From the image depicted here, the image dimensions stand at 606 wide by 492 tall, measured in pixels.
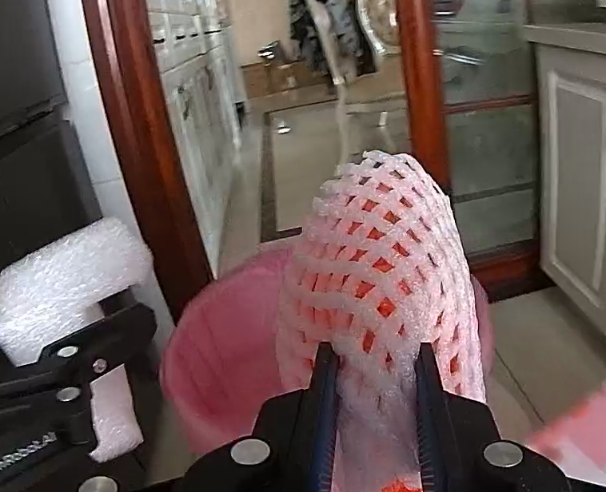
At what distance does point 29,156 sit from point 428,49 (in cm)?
93.8

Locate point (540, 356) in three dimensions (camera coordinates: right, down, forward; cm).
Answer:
(59.6, 28.7, 113.1)

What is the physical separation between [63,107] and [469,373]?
1.13 meters

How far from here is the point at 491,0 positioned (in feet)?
3.71

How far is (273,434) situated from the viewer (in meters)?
0.09

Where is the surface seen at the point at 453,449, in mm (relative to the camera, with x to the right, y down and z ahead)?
(25, 35, 77)

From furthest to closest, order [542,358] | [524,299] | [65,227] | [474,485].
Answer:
[524,299], [542,358], [65,227], [474,485]

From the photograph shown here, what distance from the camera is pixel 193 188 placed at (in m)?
1.67

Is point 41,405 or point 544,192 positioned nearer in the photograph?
point 41,405

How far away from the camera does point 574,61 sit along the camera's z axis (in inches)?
34.32

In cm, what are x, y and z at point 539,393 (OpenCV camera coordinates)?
(54.8, 35.4, 103.1)

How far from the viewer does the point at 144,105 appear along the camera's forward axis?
3.705 feet

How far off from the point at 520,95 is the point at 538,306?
61.3cm

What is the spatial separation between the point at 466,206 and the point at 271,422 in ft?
4.59

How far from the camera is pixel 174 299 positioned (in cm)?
130.0

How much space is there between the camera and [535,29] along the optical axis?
3.178ft

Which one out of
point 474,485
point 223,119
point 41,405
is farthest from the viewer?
point 223,119

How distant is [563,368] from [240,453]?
3.983ft

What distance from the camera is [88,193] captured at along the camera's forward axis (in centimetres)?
109.6

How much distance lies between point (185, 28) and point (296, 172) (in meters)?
1.17

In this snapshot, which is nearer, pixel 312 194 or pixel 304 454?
pixel 304 454

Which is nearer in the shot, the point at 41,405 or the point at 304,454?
the point at 304,454

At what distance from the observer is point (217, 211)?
2.17m
